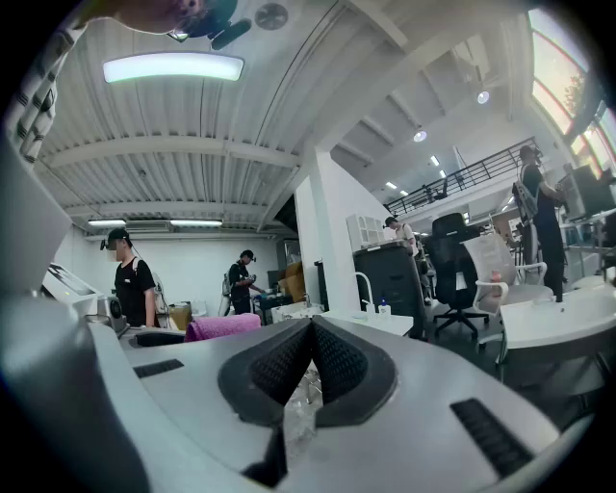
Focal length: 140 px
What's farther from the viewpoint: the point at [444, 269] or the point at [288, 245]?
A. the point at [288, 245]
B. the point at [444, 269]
A
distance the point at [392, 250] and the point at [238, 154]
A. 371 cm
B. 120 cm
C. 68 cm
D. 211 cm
D
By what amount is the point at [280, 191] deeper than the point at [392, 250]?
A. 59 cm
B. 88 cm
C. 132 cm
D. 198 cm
C
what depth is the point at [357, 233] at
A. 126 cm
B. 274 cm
B
